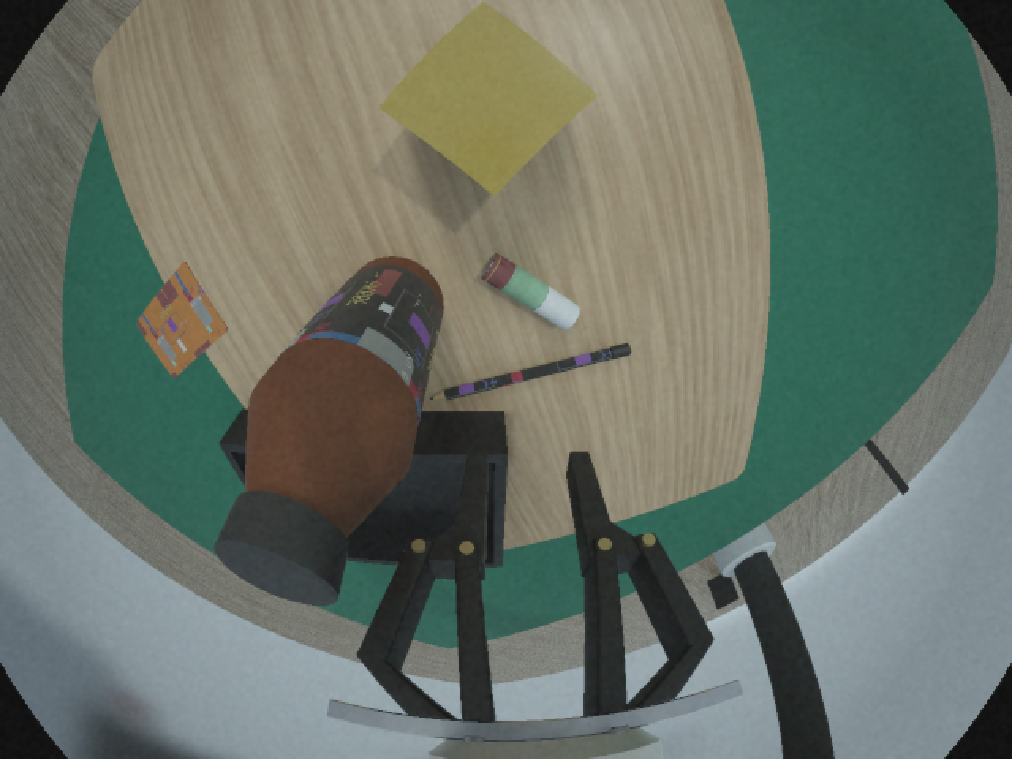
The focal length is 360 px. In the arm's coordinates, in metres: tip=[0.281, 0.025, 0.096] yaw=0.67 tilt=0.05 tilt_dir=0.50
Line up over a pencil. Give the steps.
Pencil: at (535, 372)
Going straight down, the gripper lands at: (516, 374)
Offset right in the image ≈ 0.010 m
Offset up in the image ≈ 0.003 m
Image right, in the arm's axes = (cos(yaw), sin(yaw)) = (cos(0.67), sin(0.67)) = (0.784, 0.621)
Image up, in the arm's axes = (-sin(yaw), cos(yaw)) = (-0.621, 0.784)
Move = offset right * image right + offset up * image up = 0.010 * (0.784, 0.621) + 0.003 * (-0.621, 0.784) = (0.006, 0.009) m
Target = tip + move = (0.281, 0.025) + (0.006, 0.009) = (0.287, 0.034) m
Length of the move = sqrt(0.006^2 + 0.009^2) = 0.011 m
Lined up already (within 0.02 m)? 0.011 < 0.02, so yes
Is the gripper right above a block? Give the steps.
Block: at (487, 97)
Going straight down, the gripper lands at: (516, 374)
Offset right in the image ≈ -0.015 m
Offset up in the image ≈ 0.133 m
Image right, in the arm's axes = (cos(yaw), sin(yaw)) = (cos(0.67), sin(0.67)) = (0.784, 0.621)
Image up, in the arm's axes = (-sin(yaw), cos(yaw)) = (-0.621, 0.784)
Move = offset right * image right + offset up * image up = -0.015 * (0.784, 0.621) + 0.133 * (-0.621, 0.784) = (-0.094, 0.095) m
Target = tip + move = (0.281, 0.025) + (-0.094, 0.095) = (0.187, 0.120) m
Length of the move = sqrt((-0.094)^2 + 0.095^2) = 0.134 m
Lined up (within 0.02 m)? 0.134 >= 0.02, so no
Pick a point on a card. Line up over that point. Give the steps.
Card: at (181, 321)
Going straight down, the gripper lands at: (516, 374)
Offset right in the image ≈ -0.220 m
Offset up in the image ≈ 0.046 m
Image right, in the arm's axes = (cos(yaw), sin(yaw)) = (cos(0.67), sin(0.67)) = (0.784, 0.621)
Image up, in the arm's axes = (-sin(yaw), cos(yaw)) = (-0.621, 0.784)
Move = offset right * image right + offset up * image up = -0.220 * (0.784, 0.621) + 0.046 * (-0.621, 0.784) = (-0.201, -0.101) m
Target = tip + move = (0.281, 0.025) + (-0.201, -0.101) = (0.080, -0.076) m
Length of the move = sqrt((-0.201)^2 + (-0.101)^2) = 0.225 m
Lined up already (within 0.02 m)? 0.225 >= 0.02, so no
